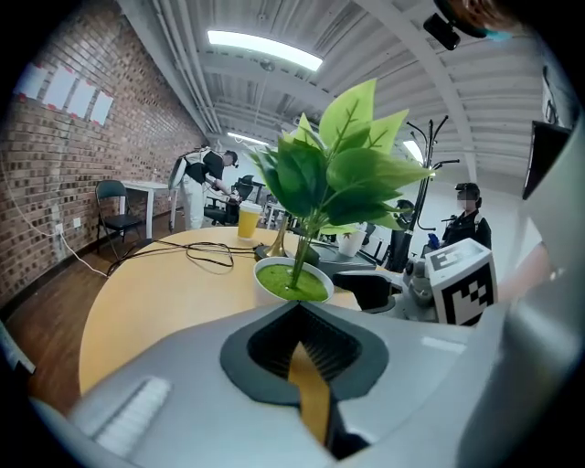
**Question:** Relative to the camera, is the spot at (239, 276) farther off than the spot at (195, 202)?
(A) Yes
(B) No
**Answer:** (B)

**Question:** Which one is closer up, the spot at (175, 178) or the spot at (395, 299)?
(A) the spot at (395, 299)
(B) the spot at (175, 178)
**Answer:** (A)

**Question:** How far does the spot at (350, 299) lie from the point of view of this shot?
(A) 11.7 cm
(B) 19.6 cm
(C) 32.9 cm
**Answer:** (C)

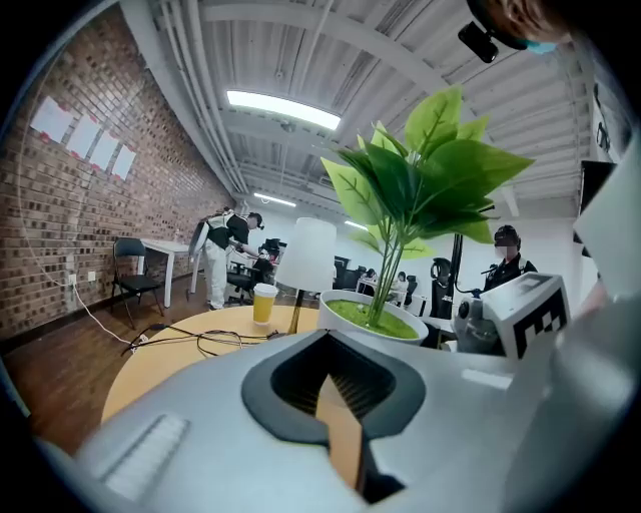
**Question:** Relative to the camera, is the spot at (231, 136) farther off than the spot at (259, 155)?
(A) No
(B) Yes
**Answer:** (A)

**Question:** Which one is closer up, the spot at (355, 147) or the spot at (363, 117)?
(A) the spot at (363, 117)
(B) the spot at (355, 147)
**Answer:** (A)

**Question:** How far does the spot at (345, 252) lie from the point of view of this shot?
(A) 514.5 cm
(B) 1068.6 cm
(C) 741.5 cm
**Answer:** (A)

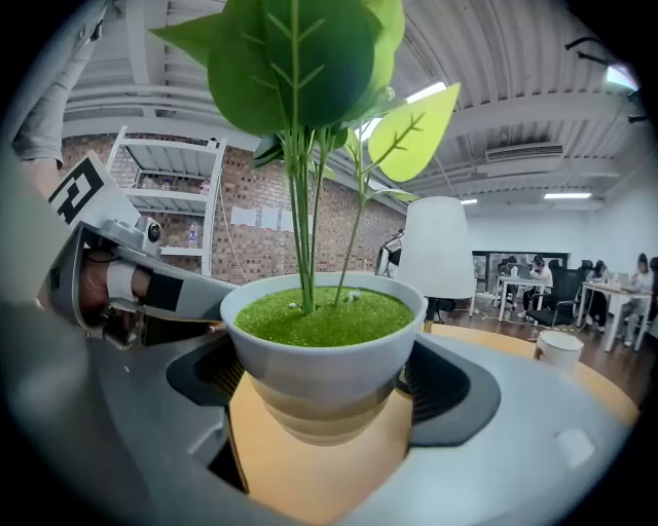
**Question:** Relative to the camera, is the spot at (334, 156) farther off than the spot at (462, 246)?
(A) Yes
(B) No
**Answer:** (A)

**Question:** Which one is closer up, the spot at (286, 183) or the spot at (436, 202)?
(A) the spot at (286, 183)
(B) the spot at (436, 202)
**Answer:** (B)

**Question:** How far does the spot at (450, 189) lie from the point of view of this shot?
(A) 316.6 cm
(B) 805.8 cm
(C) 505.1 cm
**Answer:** (A)

